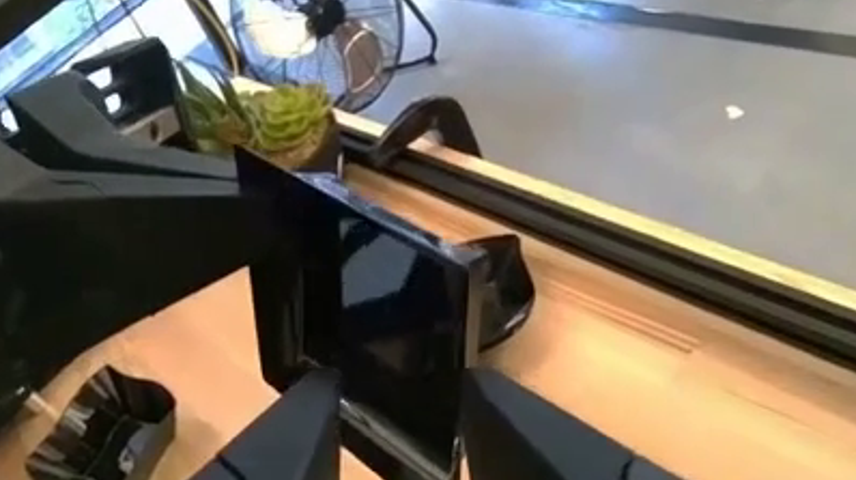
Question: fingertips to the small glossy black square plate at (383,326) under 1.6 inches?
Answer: Yes

